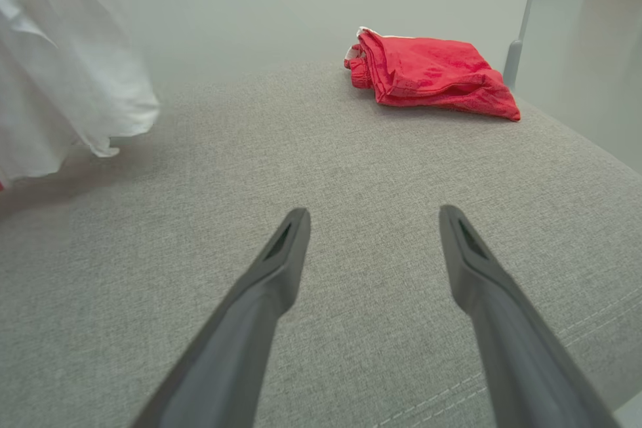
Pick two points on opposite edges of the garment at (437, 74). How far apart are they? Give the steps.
Real size ≈ 16.2 cm
Edges: (344, 61), (504, 85)
Size in pixels = √((504 - 344)² + (85 - 61)²) = 162 px
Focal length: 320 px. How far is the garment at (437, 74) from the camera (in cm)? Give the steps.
Depth = focal length × real size / size in pixels = 320 × 16.2 / 162 = 32.0 cm
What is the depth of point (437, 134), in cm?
30.1
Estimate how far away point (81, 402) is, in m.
0.15
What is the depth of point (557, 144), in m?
0.30
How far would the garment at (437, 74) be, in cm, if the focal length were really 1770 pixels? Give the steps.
Depth = focal length × real size / size in pixels = 1770 × 16.2 / 162 = 177.0 cm
